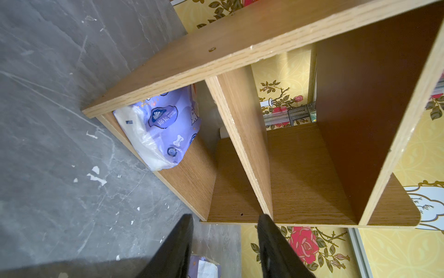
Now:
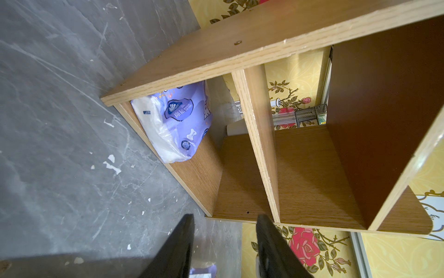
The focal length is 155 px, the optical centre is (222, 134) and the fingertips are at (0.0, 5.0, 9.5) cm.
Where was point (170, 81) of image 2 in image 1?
[147, 91]
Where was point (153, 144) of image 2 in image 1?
[139, 153]
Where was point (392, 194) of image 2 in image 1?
[376, 189]
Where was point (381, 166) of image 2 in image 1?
[364, 162]
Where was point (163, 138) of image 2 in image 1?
[147, 147]
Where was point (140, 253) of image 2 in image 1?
[130, 263]
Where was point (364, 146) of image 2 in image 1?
[349, 142]
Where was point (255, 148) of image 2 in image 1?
[239, 151]
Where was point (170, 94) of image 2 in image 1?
[154, 102]
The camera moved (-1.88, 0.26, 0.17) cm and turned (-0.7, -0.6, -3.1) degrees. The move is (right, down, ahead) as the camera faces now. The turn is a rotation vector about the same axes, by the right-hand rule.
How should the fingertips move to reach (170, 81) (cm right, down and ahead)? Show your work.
In image 1: (147, 91)
Lens distortion: small
With the camera's turn undone = (147, 91) rotated by (0.7, 0.6, 3.1) degrees = (151, 85)
Shift in x = 151 - 170 = -19 px
Pixels from centre = 151 - 222 = -71 px
Depth = (focal length * move right - pixels from centre * move ahead) / shift = (155 * (-1.88) - (-71) * 0.17) / (-19) = (-291.4 - (-12.07)) / (-19) = -279.33 / (-19) = 14.7 cm
Right of the camera ≈ -5.0 cm
Down from the camera ≈ -4.7 cm
Offset = (right, down, depth) - fingertips = (-5.0, -4.7, 14.7) - (0.0, 5.0, 9.5) = (-5.0, -9.7, 5.2) cm
If I closed now, would that point be between the fingertips? no
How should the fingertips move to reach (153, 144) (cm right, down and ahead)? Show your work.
In image 1: (139, 153)
Lens distortion: small
With the camera's turn undone = (139, 153) rotated by (0.7, 0.6, 3.1) degrees = (140, 147)
Shift in x = 140 - 153 = -13 px
Pixels from centre = 140 - 222 = -82 px
Depth = (focal length * move right - pixels from centre * move ahead) / shift = (155 * (-1.88) - (-82) * 0.17) / (-13) = (-291.4 - (-13.94)) / (-13) = -277.46 / (-13) = 21.3 cm
Right of the camera = (x - centre x) * depth / focal length = (153 - 222) * 21.3 / 155 = -9.5 cm
Down from the camera = (y - centre y) * depth / focal length = (144 - 134) * 21.3 / 155 = 1.4 cm
Offset = (right, down, depth) - fingertips = (-9.5, 1.4, 21.3) - (0.0, 5.0, 9.5) = (-9.5, -3.6, 11.8) cm
If I closed now, would that point be between the fingertips? no
